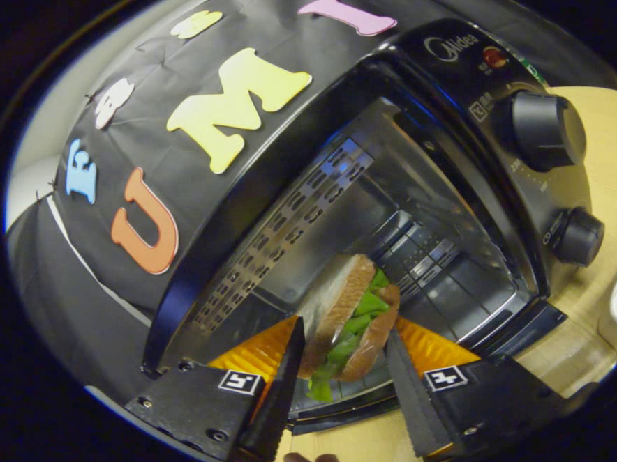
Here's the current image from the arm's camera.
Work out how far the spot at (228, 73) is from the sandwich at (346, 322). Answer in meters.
It's about 0.72 m.
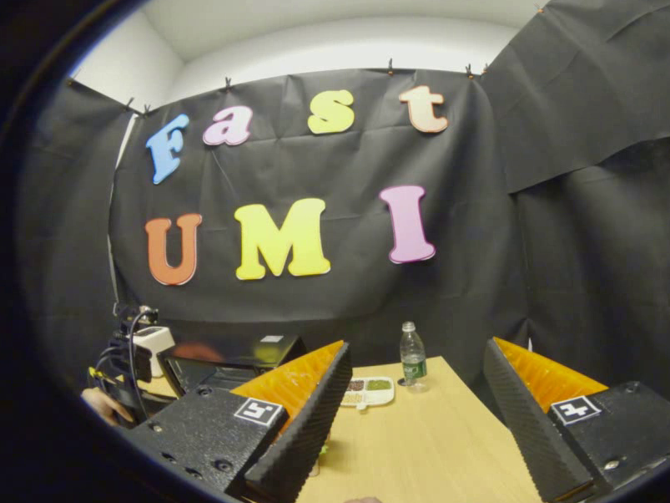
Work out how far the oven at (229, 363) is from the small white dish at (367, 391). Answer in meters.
It's about 0.35 m.
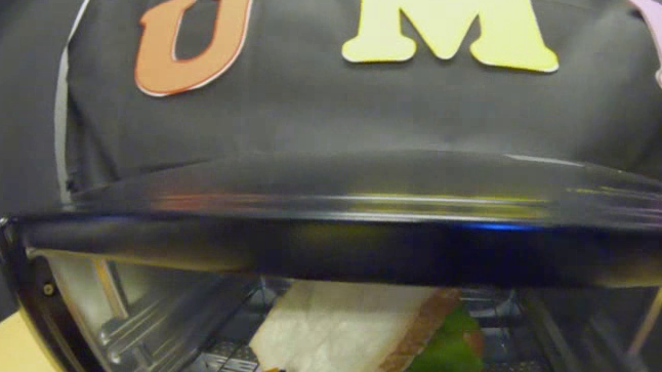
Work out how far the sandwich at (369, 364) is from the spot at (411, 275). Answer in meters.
It's about 0.06 m.
